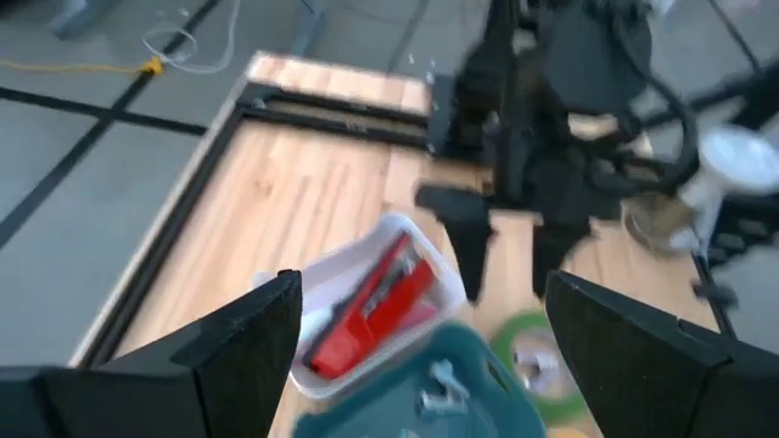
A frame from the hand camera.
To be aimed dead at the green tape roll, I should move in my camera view down.
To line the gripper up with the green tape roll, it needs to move 6 in right.
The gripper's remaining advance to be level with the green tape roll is 12 in.
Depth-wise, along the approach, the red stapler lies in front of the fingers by 10 in.
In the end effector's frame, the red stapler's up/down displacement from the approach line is 7 in down.
